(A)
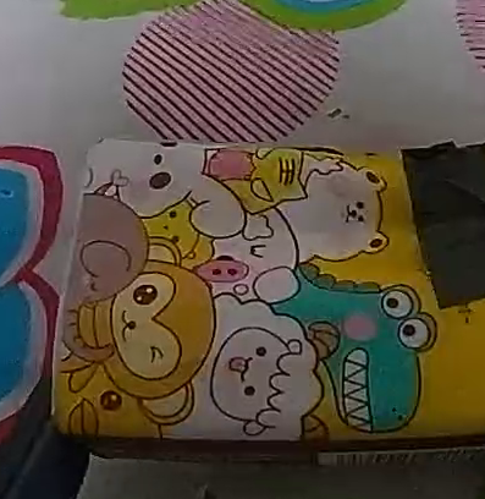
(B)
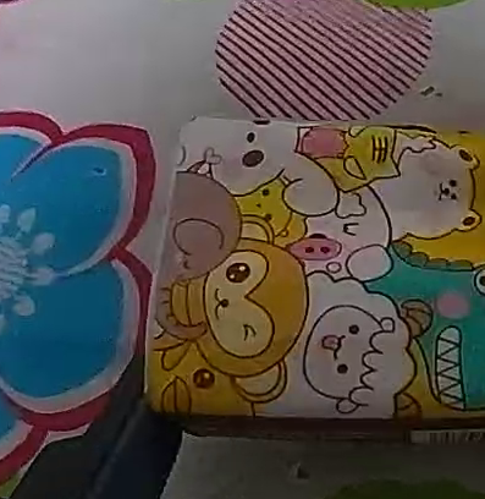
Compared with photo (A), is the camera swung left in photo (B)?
yes
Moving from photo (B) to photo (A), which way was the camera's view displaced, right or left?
right
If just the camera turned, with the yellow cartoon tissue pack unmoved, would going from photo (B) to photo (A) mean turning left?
no
